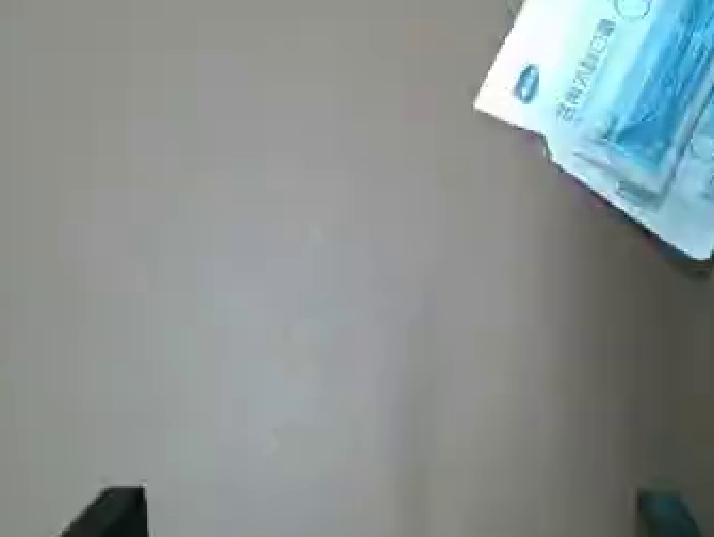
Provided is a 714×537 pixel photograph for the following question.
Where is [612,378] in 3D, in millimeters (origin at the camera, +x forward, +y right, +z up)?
(613, 193, -83)

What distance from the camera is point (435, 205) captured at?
0.608m

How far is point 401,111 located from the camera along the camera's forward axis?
0.600 meters

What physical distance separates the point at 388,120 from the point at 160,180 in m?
0.175

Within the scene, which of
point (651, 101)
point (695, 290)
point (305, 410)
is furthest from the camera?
point (305, 410)

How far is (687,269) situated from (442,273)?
0.182 meters

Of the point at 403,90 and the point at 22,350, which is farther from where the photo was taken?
the point at 22,350

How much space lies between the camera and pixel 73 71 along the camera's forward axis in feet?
2.045

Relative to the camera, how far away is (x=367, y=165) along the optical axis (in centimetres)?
60.9

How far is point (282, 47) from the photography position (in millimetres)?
603

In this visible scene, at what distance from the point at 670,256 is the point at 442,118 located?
198 mm

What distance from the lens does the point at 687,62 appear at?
55.1cm

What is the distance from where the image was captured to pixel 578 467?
2.055ft

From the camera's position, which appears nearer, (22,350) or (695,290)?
(695,290)

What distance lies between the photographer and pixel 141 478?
0.666m

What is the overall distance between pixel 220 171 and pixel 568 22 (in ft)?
0.900

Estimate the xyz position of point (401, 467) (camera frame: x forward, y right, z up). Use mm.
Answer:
(642, 36, -153)

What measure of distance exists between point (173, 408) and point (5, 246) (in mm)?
176

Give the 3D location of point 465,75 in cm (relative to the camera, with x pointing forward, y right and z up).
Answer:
(59.1, 7.9, 14.0)

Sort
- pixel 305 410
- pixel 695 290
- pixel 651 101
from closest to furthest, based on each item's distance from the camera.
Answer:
pixel 651 101
pixel 695 290
pixel 305 410

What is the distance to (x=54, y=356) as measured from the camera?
25.92 inches

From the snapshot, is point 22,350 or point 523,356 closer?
point 523,356

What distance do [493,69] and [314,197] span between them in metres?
0.161
